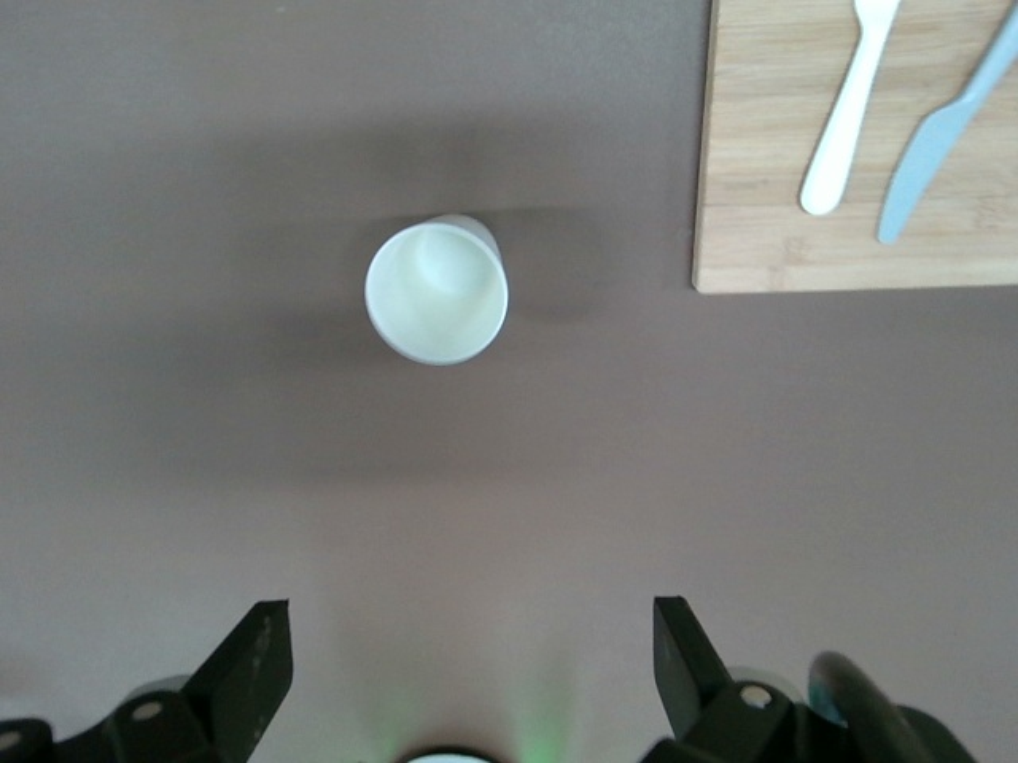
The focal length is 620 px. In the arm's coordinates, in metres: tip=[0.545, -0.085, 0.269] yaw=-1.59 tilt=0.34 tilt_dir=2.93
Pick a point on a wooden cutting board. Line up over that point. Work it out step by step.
Wooden cutting board: pixel (764, 191)
Spot straight below the gripper: (518, 298)
Offset right in the picture ≈ 0.145 m
Offset up in the picture ≈ 0.071 m
Picture right, in the arm's axes = (cos(yaw), sin(yaw)) = (cos(-1.59), sin(-1.59)) = (-0.019, -1.000)
Picture up, in the arm's axes = (-sin(yaw), cos(yaw)) = (1.000, -0.019)
Move = offset right × picture right + offset up × picture up = 0.145 × (-0.019, -1.000) + 0.071 × (1.000, -0.019) = (0.068, -0.146) m
New position = tip + move = (0.545, -0.085) + (0.068, -0.146) = (0.613, -0.231) m
Length of the move = √(0.068² + (-0.146)²) = 0.161 m
Lined up to begin with (within 0.02 m)? 0.161 ≥ 0.02, so no
